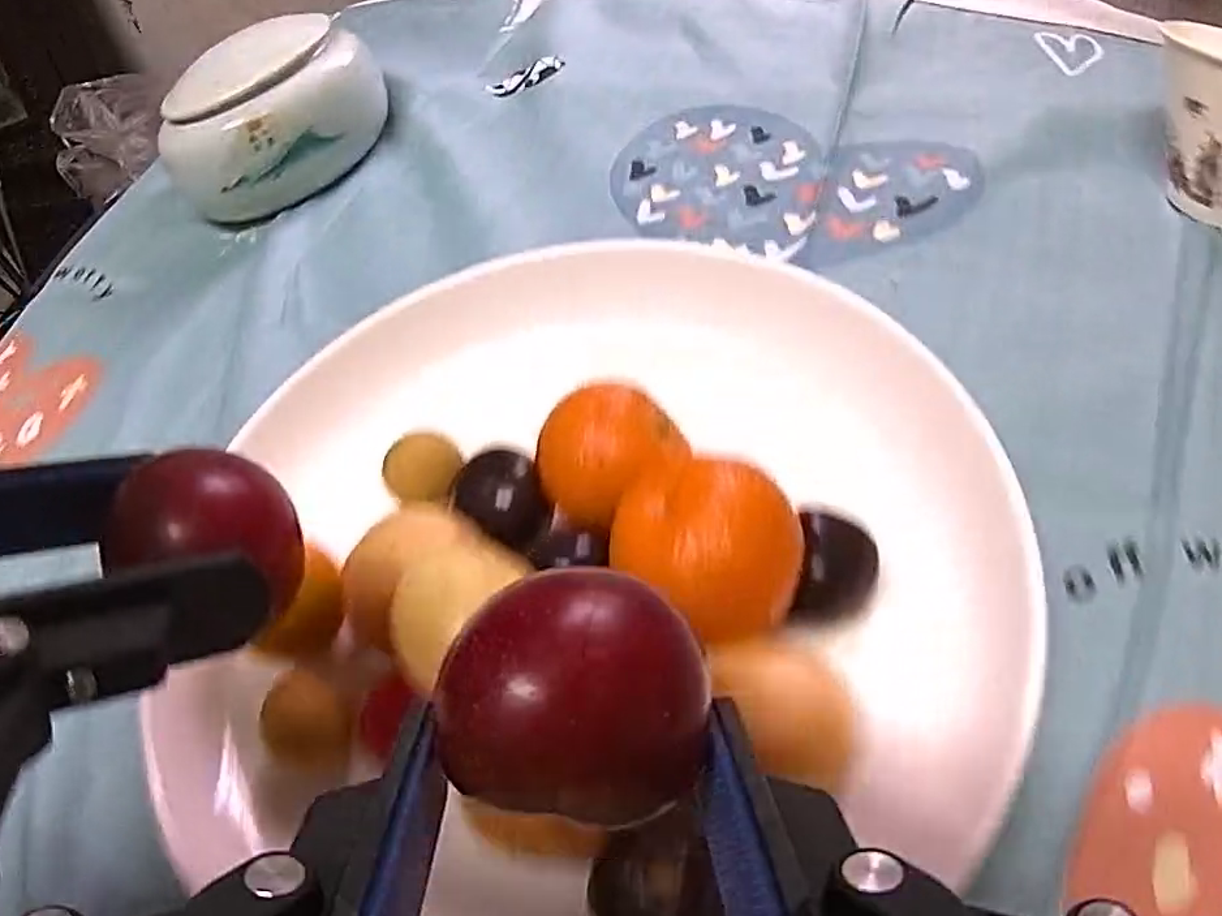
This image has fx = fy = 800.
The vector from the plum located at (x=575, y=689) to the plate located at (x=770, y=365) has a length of 6.7 inches.
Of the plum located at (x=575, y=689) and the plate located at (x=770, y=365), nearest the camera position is the plum.
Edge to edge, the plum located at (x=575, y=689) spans 1.4 inches.
